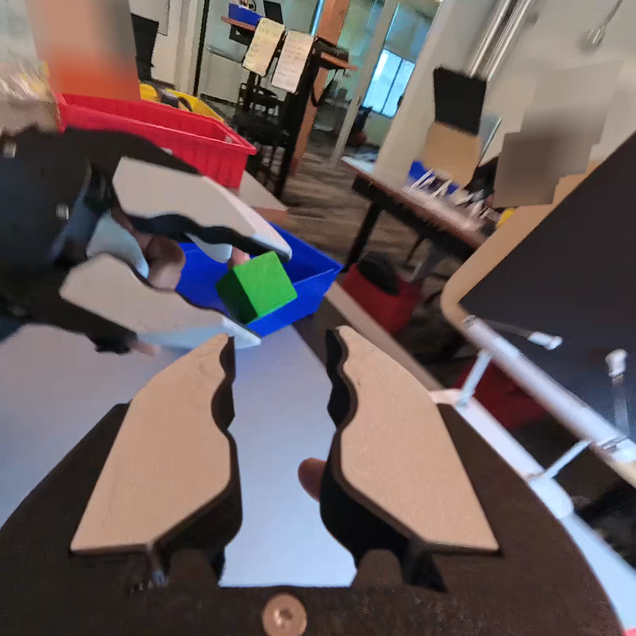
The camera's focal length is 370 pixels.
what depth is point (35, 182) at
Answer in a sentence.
The camera sees point (35, 182) at a depth of 169 millimetres.

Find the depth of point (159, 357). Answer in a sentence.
The camera is separated from point (159, 357) by 461 millimetres.

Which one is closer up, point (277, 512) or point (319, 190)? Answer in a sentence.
Of point (277, 512) and point (319, 190), the one in front from the camera's view is point (277, 512).

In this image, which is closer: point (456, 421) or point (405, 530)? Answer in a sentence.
For point (456, 421) versus point (405, 530), closer to the camera is point (405, 530).

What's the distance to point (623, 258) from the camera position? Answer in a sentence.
Point (623, 258) appears at a camera distance of 424 millimetres.

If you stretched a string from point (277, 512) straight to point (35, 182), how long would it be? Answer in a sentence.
The distance separating point (277, 512) and point (35, 182) is roughly 325 millimetres.

